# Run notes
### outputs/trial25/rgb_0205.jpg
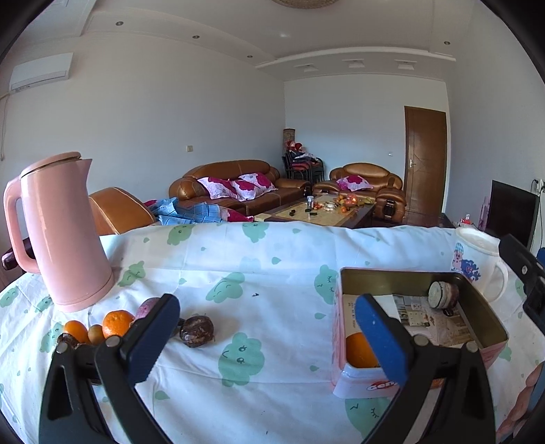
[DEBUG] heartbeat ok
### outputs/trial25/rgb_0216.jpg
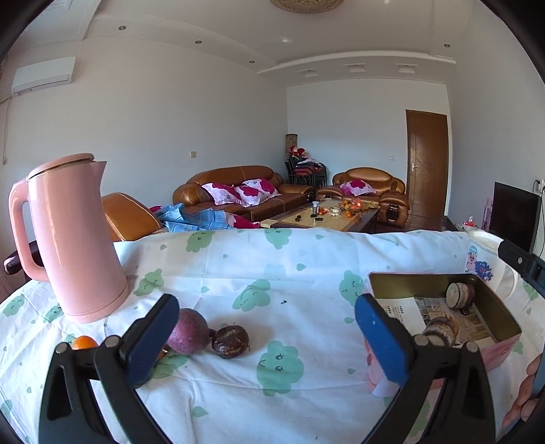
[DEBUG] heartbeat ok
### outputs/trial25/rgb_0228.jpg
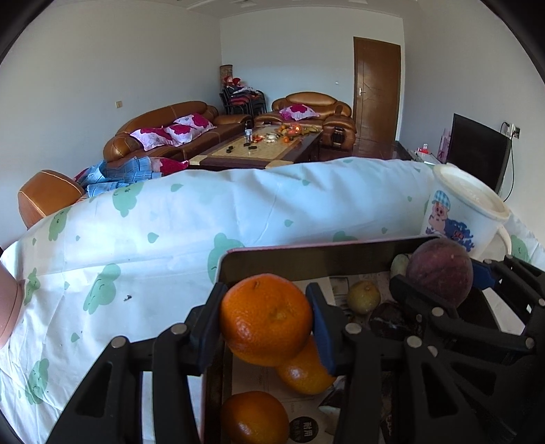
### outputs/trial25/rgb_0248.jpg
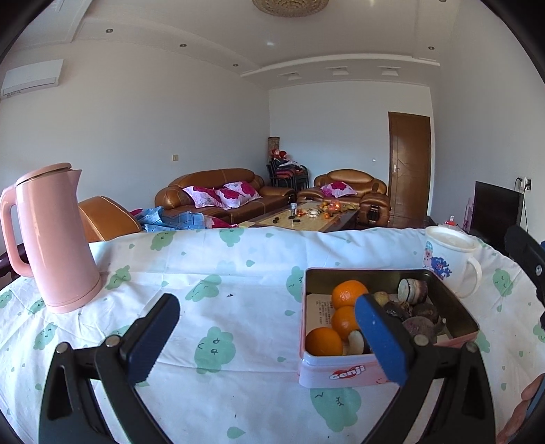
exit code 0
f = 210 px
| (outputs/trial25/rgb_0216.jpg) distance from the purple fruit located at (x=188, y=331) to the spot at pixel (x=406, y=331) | 17.8 centimeters |
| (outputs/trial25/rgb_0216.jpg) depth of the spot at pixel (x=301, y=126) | 434.9 centimeters |
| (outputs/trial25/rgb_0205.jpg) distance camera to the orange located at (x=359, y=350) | 14.3 centimeters |
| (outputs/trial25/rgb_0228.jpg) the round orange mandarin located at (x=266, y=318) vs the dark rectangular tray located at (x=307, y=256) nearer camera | the round orange mandarin |
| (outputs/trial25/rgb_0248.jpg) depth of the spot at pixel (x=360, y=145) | 378.4 centimeters |
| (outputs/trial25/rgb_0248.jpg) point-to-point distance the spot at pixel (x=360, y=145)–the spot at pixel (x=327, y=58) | 182.8 centimeters |
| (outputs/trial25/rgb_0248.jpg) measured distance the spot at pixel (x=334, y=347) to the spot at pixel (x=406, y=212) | 440.0 centimeters |
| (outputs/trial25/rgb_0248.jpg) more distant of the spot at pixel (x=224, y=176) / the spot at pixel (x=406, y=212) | the spot at pixel (x=406, y=212) |
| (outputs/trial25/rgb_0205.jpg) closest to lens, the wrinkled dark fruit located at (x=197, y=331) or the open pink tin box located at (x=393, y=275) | the wrinkled dark fruit |
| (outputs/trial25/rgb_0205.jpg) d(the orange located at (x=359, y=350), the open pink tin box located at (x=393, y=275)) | 13.0 centimeters |
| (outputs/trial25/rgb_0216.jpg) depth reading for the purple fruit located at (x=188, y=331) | 16.7 centimeters |
